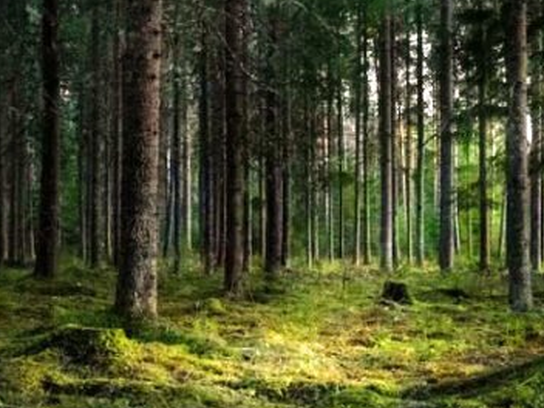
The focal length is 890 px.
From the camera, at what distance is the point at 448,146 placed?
22276 mm

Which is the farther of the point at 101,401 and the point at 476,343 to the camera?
the point at 476,343

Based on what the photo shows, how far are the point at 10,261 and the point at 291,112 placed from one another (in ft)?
31.6

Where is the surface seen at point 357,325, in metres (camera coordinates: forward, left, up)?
(12.34, -1.20, -1.69)

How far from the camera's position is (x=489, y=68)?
16672 millimetres

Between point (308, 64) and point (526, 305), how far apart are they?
7.46 metres

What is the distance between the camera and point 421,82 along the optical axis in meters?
26.4

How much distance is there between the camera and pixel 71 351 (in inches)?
299

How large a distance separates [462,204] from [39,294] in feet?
44.9

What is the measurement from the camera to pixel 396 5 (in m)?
21.8

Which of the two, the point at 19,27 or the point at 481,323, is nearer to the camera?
the point at 481,323

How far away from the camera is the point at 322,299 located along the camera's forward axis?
15.5m

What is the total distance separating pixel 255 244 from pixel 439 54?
9909mm

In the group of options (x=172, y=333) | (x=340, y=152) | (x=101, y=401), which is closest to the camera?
(x=101, y=401)

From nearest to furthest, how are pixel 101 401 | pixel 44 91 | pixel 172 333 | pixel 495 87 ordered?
1. pixel 101 401
2. pixel 172 333
3. pixel 44 91
4. pixel 495 87

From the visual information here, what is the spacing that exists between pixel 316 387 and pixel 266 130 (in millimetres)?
10003

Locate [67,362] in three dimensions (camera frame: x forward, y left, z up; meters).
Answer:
(7.38, 1.69, -1.31)

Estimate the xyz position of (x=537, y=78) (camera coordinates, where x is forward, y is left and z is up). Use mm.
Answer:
(18064, -5439, 2584)

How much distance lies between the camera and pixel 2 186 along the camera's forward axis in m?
23.9

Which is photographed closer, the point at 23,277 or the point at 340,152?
the point at 23,277

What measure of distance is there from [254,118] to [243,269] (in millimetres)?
2966

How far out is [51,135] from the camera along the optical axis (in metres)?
15.3

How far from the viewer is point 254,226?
31.2 meters
